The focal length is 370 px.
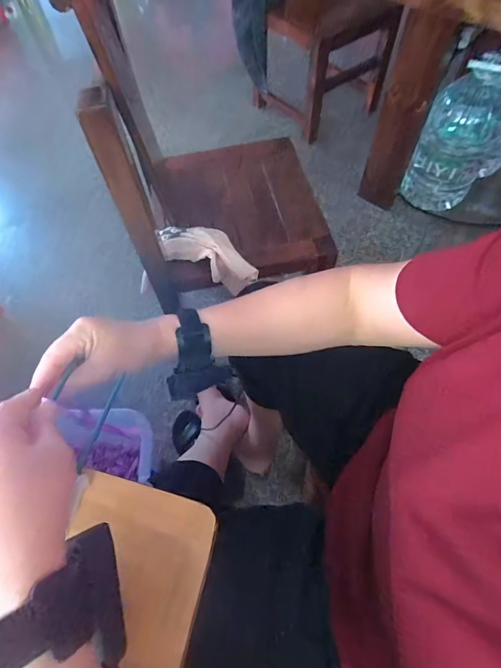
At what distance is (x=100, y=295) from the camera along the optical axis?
125.1 centimetres

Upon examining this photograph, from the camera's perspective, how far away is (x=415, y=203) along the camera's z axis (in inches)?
52.68

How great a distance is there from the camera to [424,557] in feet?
0.819

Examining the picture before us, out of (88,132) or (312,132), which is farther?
(312,132)

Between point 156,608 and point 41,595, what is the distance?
9.9cm

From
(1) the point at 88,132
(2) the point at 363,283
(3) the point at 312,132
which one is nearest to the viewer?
(2) the point at 363,283

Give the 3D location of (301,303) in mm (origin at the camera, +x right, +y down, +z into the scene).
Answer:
(52, -37, 395)

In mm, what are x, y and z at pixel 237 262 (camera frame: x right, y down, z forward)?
(-30, -152, 739)

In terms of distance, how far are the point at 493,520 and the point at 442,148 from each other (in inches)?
50.74

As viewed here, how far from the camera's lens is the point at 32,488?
20.8 cm

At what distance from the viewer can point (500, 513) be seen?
0.737ft

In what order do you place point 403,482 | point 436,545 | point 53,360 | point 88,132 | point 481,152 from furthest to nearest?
point 481,152 → point 88,132 → point 53,360 → point 403,482 → point 436,545

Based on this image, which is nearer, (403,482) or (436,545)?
(436,545)

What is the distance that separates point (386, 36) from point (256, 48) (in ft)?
1.682

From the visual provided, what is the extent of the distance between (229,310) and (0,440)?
23.4 cm

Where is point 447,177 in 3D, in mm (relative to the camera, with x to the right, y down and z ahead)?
(659, -542, 1254)

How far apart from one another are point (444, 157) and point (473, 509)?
1.284 m

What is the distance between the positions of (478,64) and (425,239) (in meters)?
0.506

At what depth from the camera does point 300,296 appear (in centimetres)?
39.5

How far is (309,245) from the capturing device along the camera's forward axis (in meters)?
0.788

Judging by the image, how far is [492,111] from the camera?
3.807ft

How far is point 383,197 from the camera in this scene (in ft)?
5.078

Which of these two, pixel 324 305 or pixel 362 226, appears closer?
pixel 324 305
